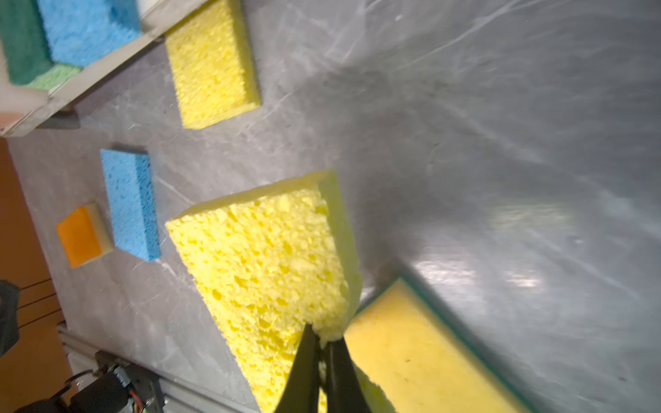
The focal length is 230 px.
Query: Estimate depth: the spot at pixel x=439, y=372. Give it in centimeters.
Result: 14cm.
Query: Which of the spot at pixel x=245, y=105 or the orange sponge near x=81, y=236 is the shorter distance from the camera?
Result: The spot at pixel x=245, y=105.
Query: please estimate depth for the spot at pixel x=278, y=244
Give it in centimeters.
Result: 8cm.
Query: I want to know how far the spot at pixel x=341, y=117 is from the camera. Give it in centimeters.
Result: 16cm.
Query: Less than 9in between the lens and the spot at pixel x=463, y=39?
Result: Yes.
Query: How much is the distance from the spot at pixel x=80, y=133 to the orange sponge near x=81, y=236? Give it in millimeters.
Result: 140mm.
